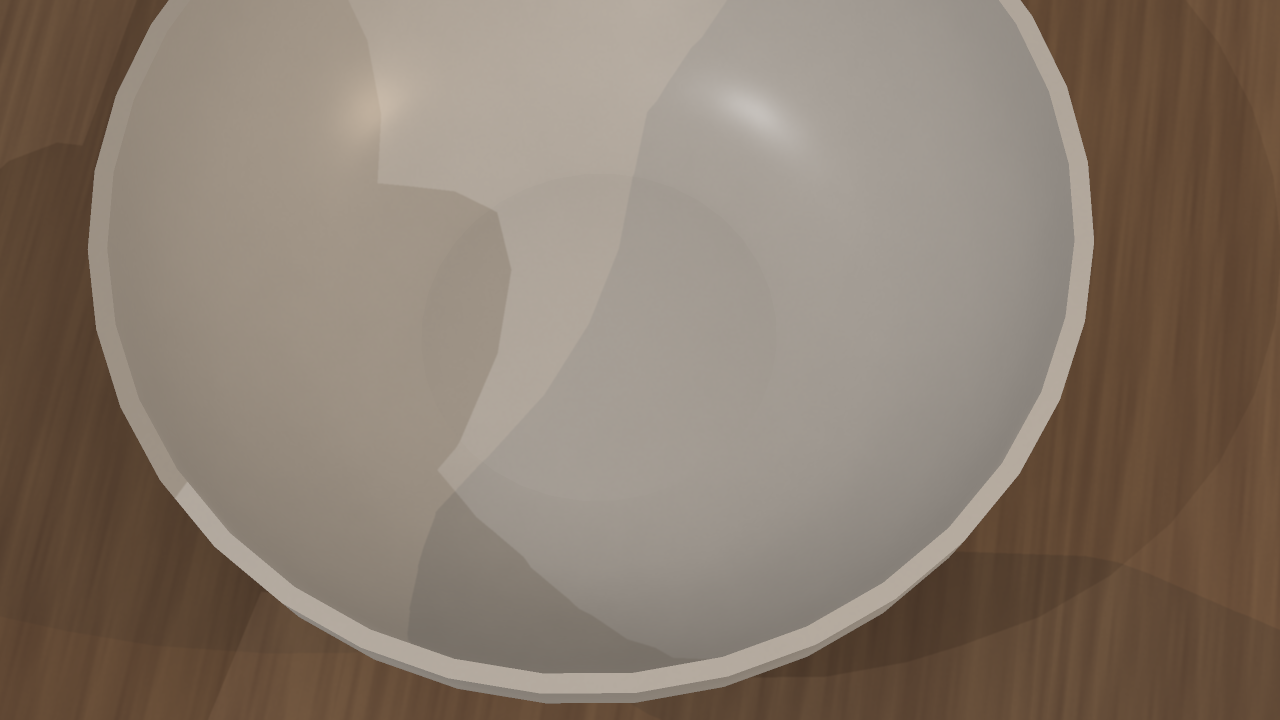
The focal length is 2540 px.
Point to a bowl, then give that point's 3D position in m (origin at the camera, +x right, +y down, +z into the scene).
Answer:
(590, 314), at (-0.009, -0.008, 0.442)

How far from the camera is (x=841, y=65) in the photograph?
17.38 inches

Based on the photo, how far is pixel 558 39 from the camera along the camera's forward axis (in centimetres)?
45.2

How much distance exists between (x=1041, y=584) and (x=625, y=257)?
9.1cm

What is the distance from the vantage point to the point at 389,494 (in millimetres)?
425

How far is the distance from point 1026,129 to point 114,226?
14.6 centimetres

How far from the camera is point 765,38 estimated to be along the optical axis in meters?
0.45

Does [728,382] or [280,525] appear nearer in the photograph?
[280,525]

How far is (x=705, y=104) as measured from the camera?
0.45 meters

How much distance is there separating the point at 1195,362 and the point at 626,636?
11.4 centimetres

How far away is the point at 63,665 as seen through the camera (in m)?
0.42

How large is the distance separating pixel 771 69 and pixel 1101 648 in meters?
0.12

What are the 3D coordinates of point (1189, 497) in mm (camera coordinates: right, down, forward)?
(93, 23, 432)

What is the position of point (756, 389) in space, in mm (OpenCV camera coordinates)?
(20, 5, 436)

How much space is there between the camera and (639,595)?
41.5 centimetres

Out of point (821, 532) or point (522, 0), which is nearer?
point (821, 532)

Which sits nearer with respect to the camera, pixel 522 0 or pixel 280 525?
pixel 280 525

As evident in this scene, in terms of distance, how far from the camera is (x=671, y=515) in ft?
1.40
